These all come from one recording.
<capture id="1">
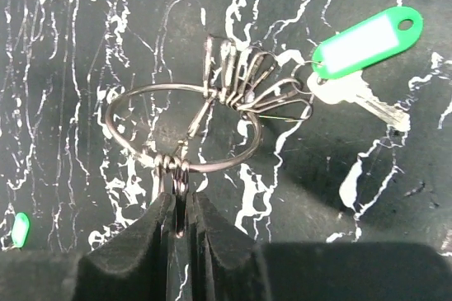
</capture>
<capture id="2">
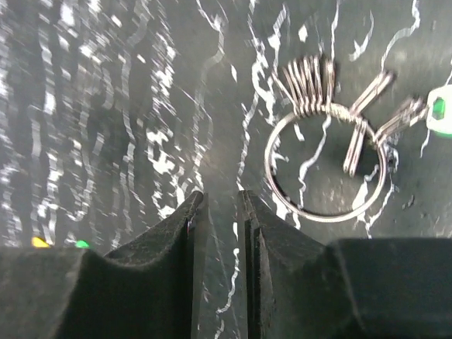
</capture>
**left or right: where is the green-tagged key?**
right

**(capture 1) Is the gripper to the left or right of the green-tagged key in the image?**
right

